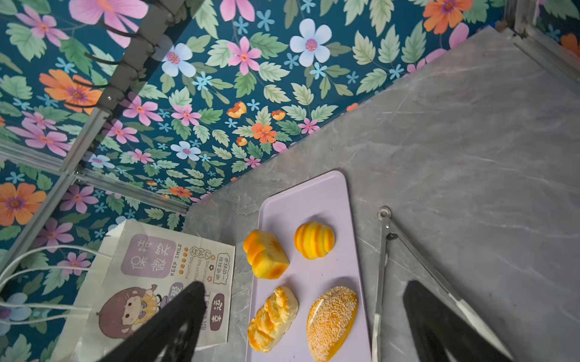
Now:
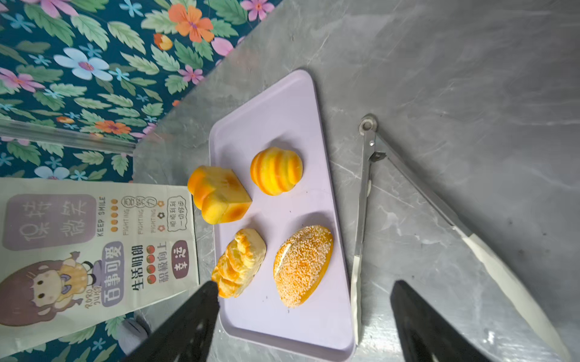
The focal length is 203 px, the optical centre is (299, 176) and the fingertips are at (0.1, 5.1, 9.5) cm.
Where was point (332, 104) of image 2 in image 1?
[358, 195]
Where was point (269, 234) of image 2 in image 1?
[301, 294]
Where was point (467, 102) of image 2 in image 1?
[451, 206]
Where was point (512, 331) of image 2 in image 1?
out of view
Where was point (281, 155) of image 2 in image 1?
[319, 228]
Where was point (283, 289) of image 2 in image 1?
[315, 339]
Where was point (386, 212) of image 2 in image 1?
[400, 280]
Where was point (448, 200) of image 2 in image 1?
[444, 274]
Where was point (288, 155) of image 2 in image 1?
[324, 228]
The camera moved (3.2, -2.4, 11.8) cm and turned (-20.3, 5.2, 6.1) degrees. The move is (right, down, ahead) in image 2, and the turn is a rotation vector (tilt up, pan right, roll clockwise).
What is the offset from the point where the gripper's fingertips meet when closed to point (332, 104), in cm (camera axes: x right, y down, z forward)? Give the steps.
Match in image 1: (358, 195)
Lens distortion: small, but non-square pixels can throw off triangulation
Depth ≈ 29.1 cm
Right of the camera ≈ 4.7 cm
Down from the camera ≈ -9.6 cm
From the fingertips = (right, down, depth) - fingertips = (4.7, -9.6, 29.1) - (0.1, 5.1, 9.5) = (4.6, -14.7, 19.6) cm
Between the fingers? no
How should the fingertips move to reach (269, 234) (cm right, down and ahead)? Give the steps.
Match in image 1: (301, 294)
Lens distortion: small
Corrected for the turn = (301, 294) rotated by (20.3, -5.2, -6.1) degrees = (291, 212)
Disparity in x = 291 - 269 = 22 px
Pixels from centre = 291 - 299 = -8 px
Depth = (focal length * move right - pixels from centre * move ahead) / disparity = (203 * 3.2 - (-8) * 11.8) / 22 = (649.6 - (-94.4)) / 22 = 744 / 22 = 33.8 cm
Right of the camera ≈ -5.0 cm
Down from the camera ≈ 9.1 cm
From the fingertips = (right, down, depth) - fingertips = (-5.0, 9.1, 33.8) - (0.1, 5.1, 9.5) = (-5.1, 4.0, 24.3) cm
Between the fingers? no
